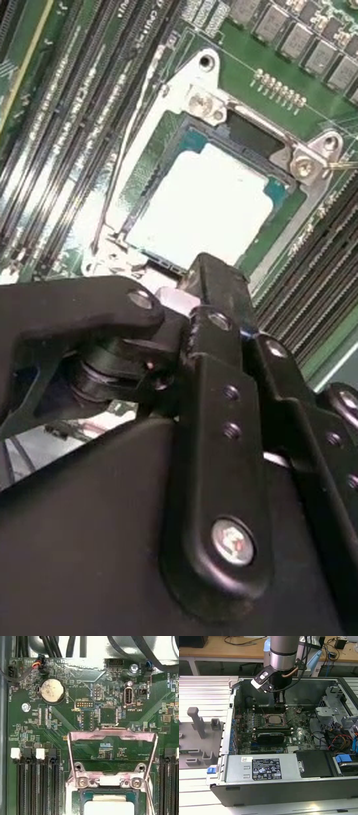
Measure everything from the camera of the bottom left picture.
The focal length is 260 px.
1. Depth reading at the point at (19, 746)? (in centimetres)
It's about 23.2 cm away.
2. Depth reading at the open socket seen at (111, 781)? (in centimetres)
It's about 22.0 cm away.
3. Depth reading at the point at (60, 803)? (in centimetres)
It's about 22.5 cm away.
